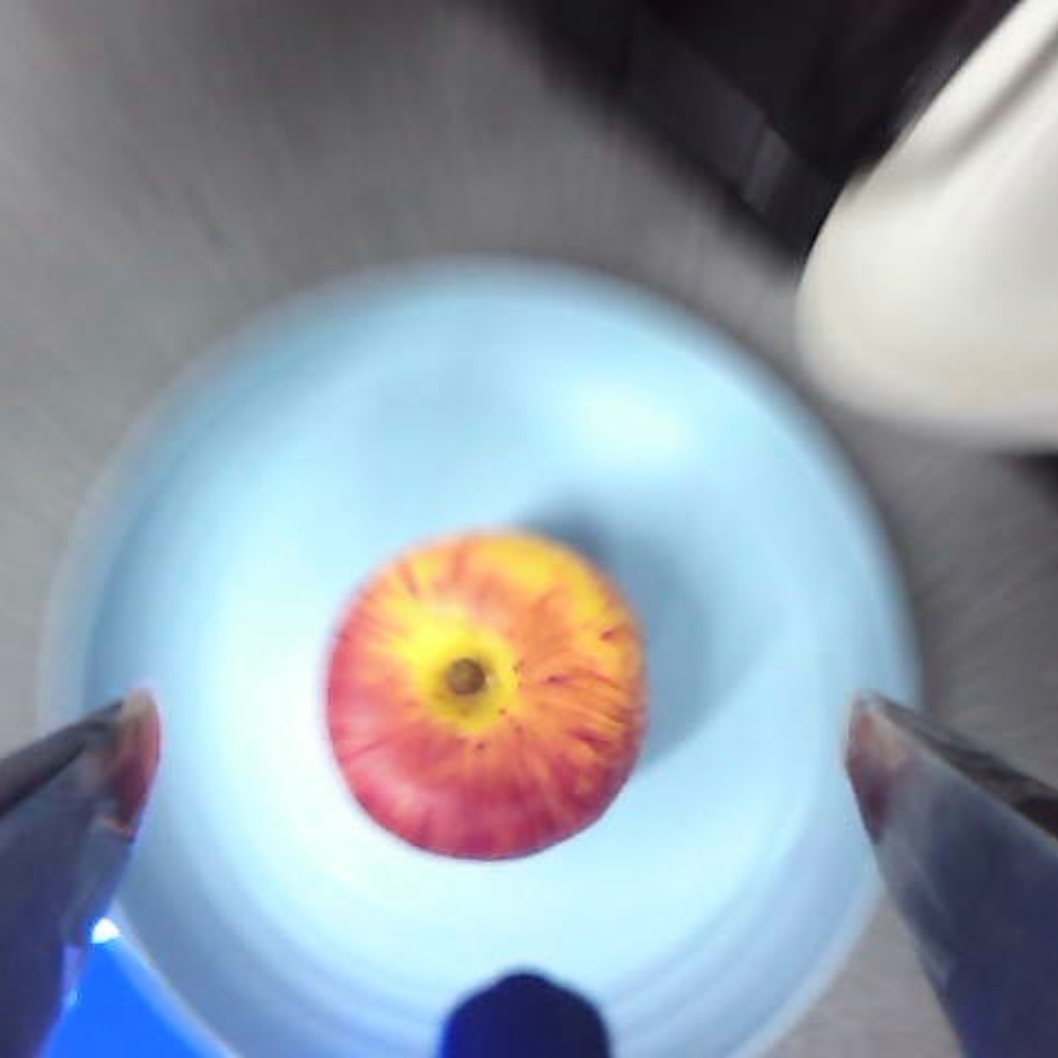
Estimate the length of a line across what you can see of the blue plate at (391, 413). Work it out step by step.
Physical size ≈ 21.8 cm
Opposite edges: (51, 660), (913, 660)
Size in pixels = 913 - 51 = 862 px
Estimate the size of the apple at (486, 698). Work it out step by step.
Physical size ≈ 6.2 cm
Opposite edges: (486, 534), (486, 858)
Size in pixels = 858 - 534 = 324 px
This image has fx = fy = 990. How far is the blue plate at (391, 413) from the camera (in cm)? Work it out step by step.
Depth = focal length * physical size / size in pixels = 990 * 21.8 / 862 = 25.0 cm
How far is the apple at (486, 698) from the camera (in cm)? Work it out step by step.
Depth = focal length * physical size / size in pixels = 990 * 6.2 / 324 = 18.9 cm
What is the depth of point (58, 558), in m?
0.265
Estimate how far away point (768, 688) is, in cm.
24.4
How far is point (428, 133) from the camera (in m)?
0.265
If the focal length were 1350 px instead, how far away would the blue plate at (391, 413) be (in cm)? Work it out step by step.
Depth = focal length * physical size / size in pixels = 1350 * 21.8 / 862 = 34.1 cm
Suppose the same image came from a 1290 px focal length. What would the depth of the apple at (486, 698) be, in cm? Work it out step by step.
Depth = focal length * physical size / size in pixels = 1290 * 6.2 / 324 = 24.7 cm
